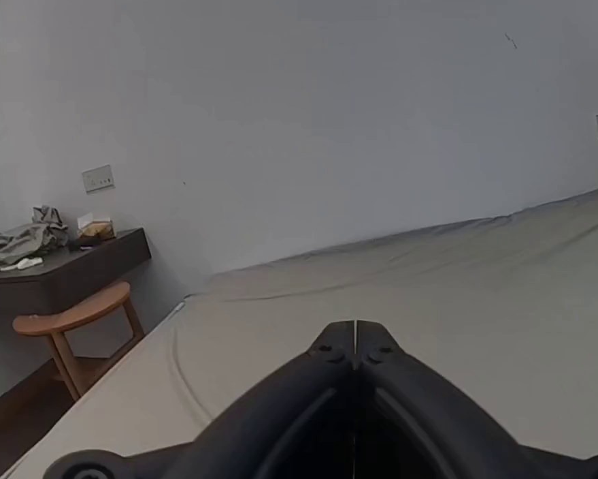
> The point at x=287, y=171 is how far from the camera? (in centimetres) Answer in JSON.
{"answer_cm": 144}
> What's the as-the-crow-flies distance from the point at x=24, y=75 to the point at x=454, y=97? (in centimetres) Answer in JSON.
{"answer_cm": 206}
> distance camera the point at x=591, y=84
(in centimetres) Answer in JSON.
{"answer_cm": 112}
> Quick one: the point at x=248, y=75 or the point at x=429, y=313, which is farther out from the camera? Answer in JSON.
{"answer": "point at x=248, y=75"}
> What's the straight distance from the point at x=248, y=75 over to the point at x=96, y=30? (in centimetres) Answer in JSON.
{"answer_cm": 80}
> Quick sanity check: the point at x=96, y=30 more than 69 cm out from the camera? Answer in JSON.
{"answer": true}
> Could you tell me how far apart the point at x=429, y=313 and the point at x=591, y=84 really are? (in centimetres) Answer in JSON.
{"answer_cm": 116}
